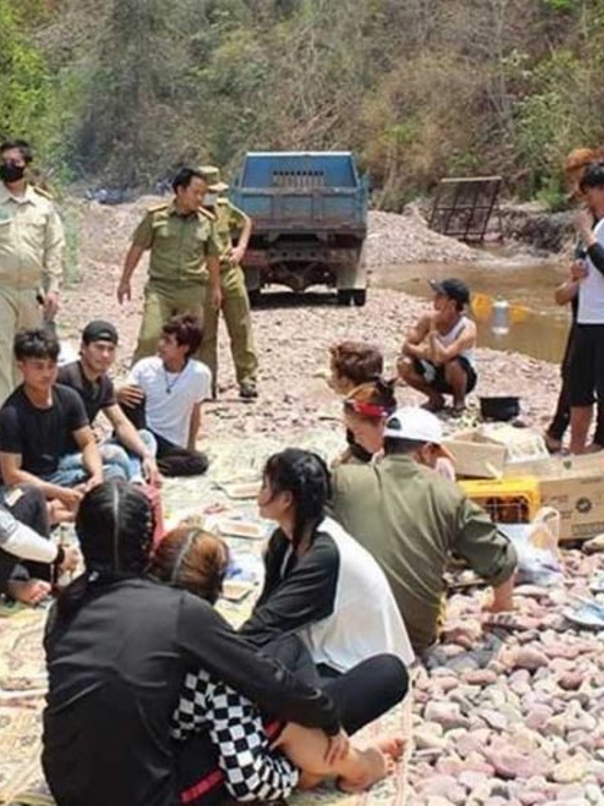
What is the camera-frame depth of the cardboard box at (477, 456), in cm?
543.8
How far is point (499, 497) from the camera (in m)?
5.020
